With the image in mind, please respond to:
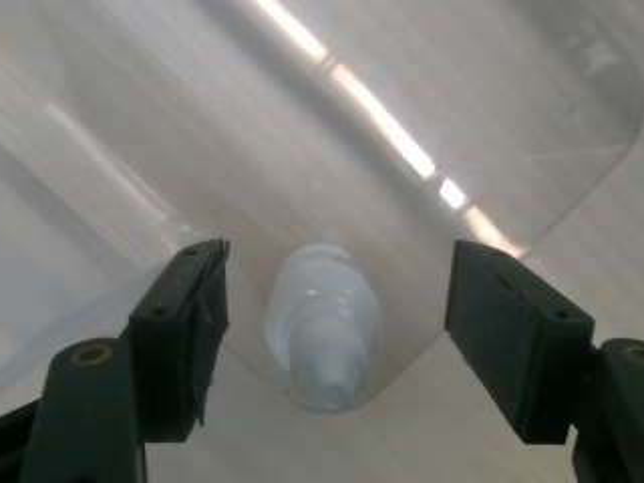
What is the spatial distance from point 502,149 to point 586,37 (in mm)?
48

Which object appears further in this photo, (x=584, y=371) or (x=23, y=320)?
(x=23, y=320)

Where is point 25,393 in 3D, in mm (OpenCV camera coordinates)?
(-118, 61, 167)

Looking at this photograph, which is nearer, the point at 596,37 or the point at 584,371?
the point at 584,371

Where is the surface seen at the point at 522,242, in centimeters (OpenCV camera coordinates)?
(7.6, 0.0, 17.1)

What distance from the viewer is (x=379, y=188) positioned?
0.16 m

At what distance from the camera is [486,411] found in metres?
0.18

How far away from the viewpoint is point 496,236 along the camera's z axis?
0.557 ft

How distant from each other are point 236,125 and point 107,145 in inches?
1.85

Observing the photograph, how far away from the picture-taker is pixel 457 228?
0.17 metres

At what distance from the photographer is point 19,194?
0.15 m

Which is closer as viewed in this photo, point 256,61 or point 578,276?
point 256,61

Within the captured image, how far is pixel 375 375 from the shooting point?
0.18 m

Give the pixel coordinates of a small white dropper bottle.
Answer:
(325, 329)

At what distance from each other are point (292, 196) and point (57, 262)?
0.303 ft

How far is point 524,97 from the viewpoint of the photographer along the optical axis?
0.530 ft

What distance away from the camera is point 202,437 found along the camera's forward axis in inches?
6.90

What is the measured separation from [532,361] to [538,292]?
13 mm
